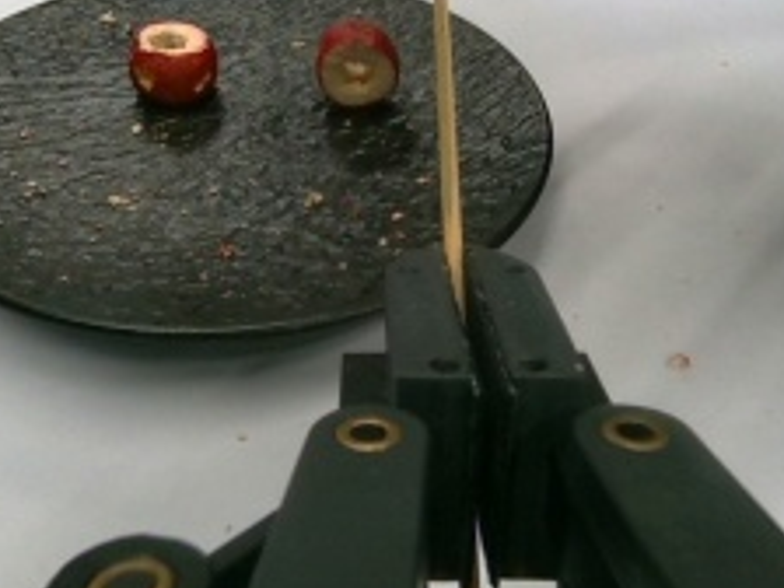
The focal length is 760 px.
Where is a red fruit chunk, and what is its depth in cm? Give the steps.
Position in the image: (355, 47)
Edge pixels: (357, 19), (357, 106)
Apparent size = 106 - 19 = 87 px
Physical size ~ 3.0 cm
Depth = focal length * physical size / apparent size = 760 * 3.0 / 87 = 26.2 cm
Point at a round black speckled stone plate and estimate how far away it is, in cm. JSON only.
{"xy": [211, 222], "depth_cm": 22.5}
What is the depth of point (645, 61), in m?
0.33
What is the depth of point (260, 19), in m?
0.31
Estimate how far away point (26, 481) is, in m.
0.17
